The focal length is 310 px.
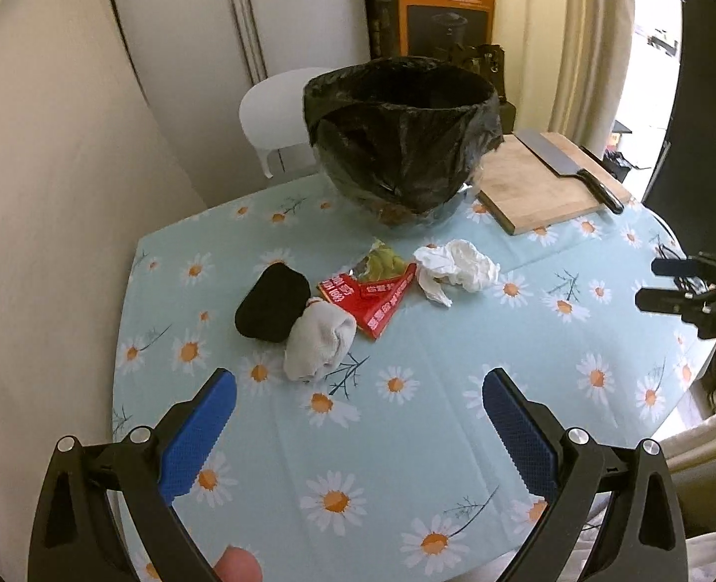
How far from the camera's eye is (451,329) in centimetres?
31.7

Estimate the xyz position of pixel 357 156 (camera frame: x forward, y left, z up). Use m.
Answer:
(0.274, 0.000, 0.128)

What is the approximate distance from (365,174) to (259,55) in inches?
44.55

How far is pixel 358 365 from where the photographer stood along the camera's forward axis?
1.001 ft

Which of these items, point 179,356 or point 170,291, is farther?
point 170,291

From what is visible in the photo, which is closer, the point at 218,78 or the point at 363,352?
the point at 363,352

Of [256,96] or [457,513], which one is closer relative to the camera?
[457,513]

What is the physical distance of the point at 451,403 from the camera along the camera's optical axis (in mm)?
272

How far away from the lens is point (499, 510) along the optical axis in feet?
0.665

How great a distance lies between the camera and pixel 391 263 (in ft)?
1.167

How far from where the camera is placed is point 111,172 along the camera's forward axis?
0.438 metres

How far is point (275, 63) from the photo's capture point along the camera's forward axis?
3.230ft

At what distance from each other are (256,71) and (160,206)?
77.4 cm

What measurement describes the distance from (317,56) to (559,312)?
1310mm

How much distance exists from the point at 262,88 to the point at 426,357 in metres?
0.979

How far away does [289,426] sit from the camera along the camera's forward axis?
0.273m

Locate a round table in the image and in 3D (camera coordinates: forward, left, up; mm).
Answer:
(409, 434), at (260, -47, -133)

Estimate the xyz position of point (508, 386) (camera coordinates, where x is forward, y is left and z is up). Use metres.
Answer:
(0.092, -0.051, -0.033)
